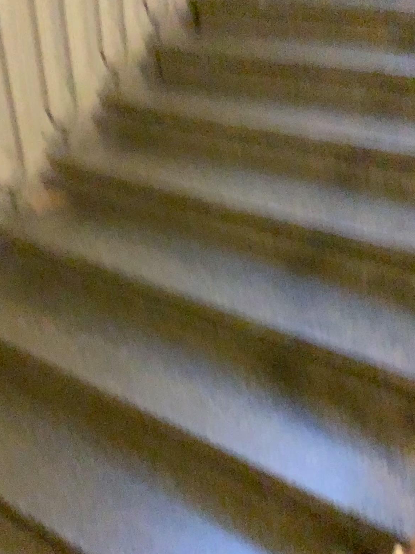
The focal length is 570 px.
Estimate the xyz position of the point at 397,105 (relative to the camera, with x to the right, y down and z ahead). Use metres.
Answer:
(0.63, -0.57, 1.90)

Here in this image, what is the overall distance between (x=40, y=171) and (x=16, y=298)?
0.76 metres

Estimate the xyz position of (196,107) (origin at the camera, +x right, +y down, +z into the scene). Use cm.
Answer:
(-4, -64, 217)

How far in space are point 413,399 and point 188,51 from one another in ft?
5.99

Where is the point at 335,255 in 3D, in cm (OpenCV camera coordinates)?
(38, -6, 172)

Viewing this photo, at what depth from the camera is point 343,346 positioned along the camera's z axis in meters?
1.43

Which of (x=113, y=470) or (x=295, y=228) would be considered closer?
(x=113, y=470)

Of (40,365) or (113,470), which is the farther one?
(40,365)

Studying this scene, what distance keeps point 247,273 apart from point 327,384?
392mm

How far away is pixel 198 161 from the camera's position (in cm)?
206

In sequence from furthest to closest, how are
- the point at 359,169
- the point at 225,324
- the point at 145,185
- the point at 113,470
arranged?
the point at 145,185 > the point at 359,169 > the point at 225,324 > the point at 113,470

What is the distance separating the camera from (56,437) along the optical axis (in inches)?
62.7

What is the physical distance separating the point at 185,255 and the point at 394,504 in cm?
92

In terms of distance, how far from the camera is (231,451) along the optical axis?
1.37m

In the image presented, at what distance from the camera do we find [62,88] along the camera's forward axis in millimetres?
2419

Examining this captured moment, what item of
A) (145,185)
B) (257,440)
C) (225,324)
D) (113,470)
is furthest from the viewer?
(145,185)

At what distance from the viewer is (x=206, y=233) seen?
6.24ft

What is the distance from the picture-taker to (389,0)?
222 cm

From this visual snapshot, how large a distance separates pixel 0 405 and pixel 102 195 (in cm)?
85

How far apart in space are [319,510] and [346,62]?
1.53m

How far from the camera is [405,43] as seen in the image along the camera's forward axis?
6.85ft

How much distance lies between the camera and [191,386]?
4.98ft

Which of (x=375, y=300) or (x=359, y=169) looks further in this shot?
(x=359, y=169)
